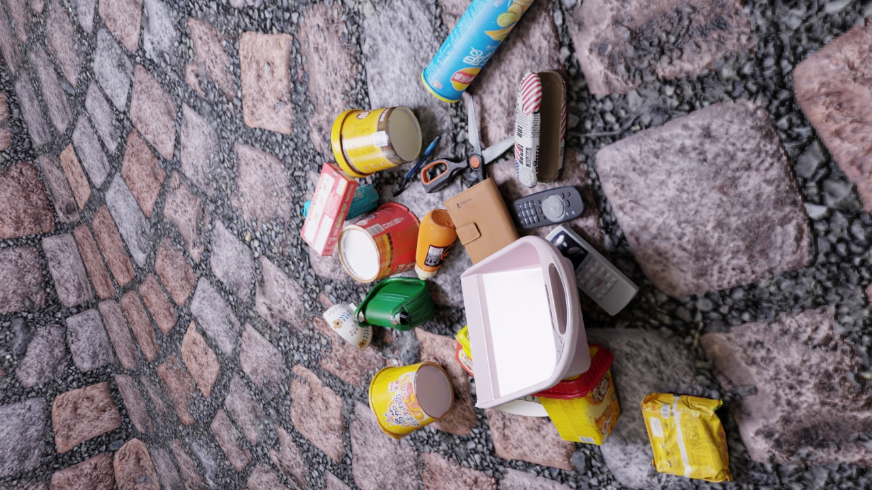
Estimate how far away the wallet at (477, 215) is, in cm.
99.0
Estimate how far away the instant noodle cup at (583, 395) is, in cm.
94.8
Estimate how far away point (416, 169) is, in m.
1.07
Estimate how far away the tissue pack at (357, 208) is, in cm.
118.7
